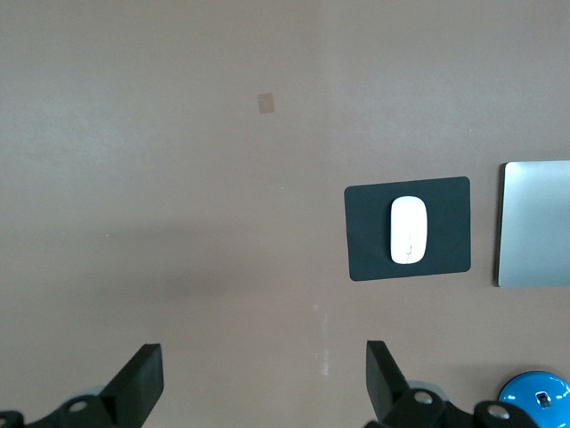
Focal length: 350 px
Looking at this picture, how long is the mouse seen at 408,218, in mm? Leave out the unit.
110
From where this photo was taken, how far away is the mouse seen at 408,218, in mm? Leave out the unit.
556
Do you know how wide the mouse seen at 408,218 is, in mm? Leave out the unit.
60
